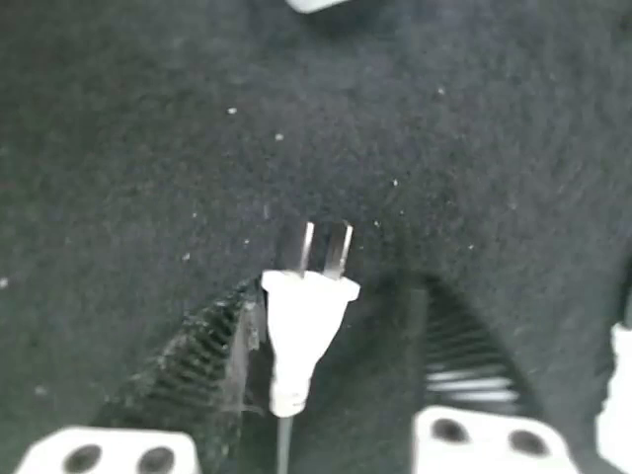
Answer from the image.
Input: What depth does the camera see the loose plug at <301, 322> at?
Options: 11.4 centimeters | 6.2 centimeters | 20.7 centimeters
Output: 11.4 centimeters
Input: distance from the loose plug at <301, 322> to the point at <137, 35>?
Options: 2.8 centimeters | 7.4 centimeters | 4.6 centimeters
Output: 7.4 centimeters
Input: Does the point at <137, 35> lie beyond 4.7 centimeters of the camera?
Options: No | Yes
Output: Yes
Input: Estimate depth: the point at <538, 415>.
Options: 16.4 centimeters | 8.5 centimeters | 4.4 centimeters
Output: 8.5 centimeters
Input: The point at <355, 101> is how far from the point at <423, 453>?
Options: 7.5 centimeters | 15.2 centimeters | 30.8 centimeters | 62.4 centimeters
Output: 7.5 centimeters
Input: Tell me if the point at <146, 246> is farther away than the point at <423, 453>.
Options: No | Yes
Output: Yes
